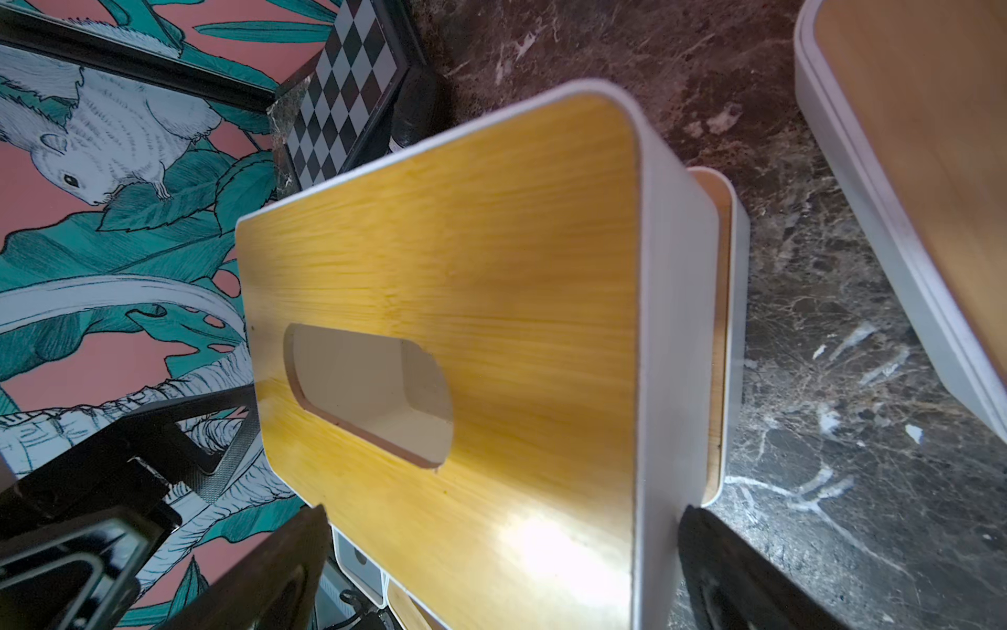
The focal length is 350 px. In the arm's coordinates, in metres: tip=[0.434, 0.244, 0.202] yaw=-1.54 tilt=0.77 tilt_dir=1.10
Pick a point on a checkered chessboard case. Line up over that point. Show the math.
Checkered chessboard case: pixel (365, 60)
Going straight down, the gripper lands at: (500, 525)
Error right in the picture ≈ -0.279 m
Error up in the picture ≈ 0.256 m
Picture right, in the arm's axes = (cos(yaw), sin(yaw)) = (cos(-1.54), sin(-1.54)) = (0.031, -1.000)
Picture up, in the arm's axes = (-sin(yaw), cos(yaw)) = (1.000, 0.031)
Move = error right × picture right + error up × picture up = -0.279 × (0.031, -1.000) + 0.256 × (1.000, 0.031) = (0.247, 0.287) m
Goal = tip + move = (0.434, 0.244) + (0.247, 0.287) = (0.681, 0.531) m
Distance to move = √(0.247² + 0.287²) = 0.379 m
Already lined up (within 0.02 m)? 0.379 ≥ 0.02, so no
